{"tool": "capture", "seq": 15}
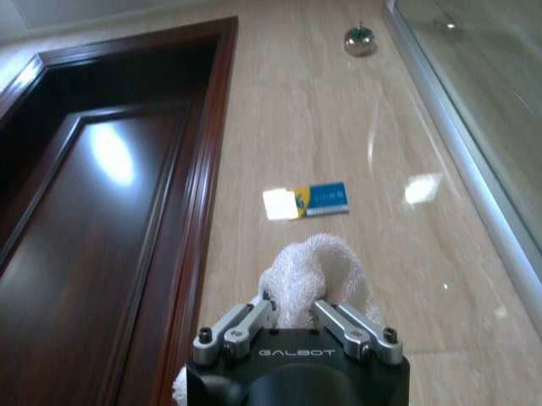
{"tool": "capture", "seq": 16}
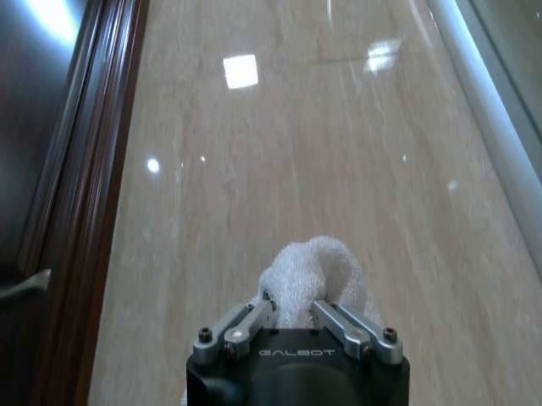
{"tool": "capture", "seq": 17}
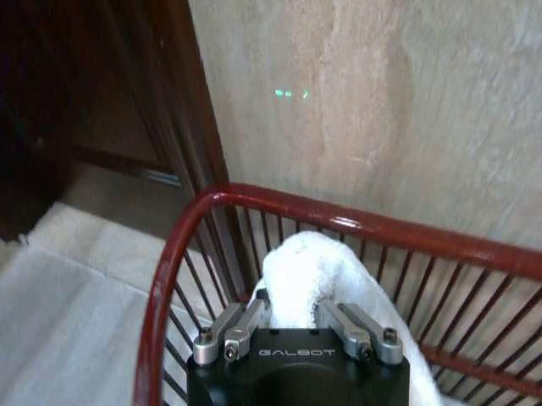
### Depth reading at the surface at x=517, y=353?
Approximately 28.7 cm.

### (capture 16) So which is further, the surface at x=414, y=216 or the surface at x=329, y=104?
The surface at x=329, y=104.

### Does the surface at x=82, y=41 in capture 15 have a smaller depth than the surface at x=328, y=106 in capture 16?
No.

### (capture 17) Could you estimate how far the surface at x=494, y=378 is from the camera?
Approximately 30.9 cm.

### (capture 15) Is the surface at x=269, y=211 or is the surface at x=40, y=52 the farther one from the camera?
The surface at x=40, y=52.

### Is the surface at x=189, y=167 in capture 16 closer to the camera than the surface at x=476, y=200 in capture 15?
Yes.

